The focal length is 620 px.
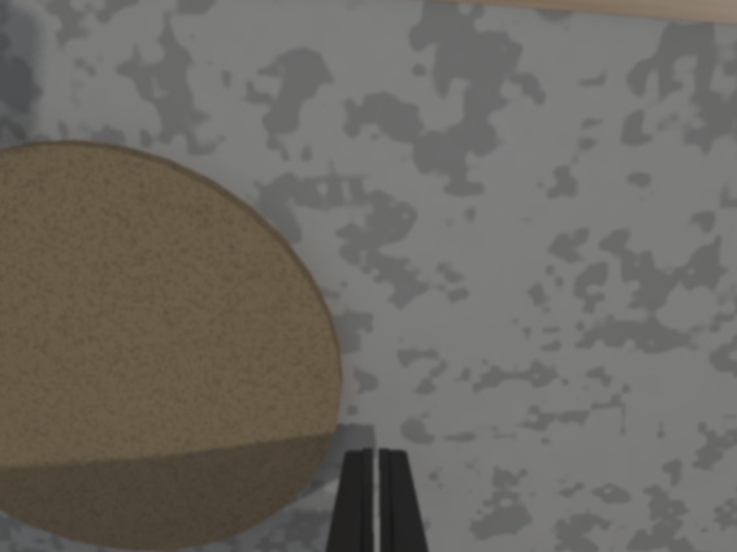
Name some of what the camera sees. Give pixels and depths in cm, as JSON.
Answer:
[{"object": "coaster", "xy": [133, 350], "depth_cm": 12.9}]

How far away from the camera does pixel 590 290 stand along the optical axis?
0.405 feet

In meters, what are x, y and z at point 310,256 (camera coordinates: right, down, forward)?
(-0.012, -0.004, 0.123)

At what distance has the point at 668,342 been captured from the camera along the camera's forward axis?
5.01 inches

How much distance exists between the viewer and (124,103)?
0.368 feet

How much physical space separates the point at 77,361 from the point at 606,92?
11.6cm

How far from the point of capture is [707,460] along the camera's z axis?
0.457 feet

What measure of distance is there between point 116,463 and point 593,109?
0.124 metres

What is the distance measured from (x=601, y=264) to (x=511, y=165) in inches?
1.07

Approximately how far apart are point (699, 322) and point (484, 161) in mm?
56

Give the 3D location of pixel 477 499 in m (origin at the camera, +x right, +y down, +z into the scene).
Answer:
(0.026, 0.052, 0.147)

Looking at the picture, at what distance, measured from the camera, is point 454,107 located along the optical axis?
0.360ft

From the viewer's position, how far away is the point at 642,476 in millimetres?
142

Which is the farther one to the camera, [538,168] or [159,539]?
[159,539]

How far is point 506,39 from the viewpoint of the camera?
0.344ft

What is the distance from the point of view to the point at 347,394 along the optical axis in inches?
5.36

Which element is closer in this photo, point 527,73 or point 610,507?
point 527,73

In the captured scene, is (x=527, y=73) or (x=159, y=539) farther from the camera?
(x=159, y=539)
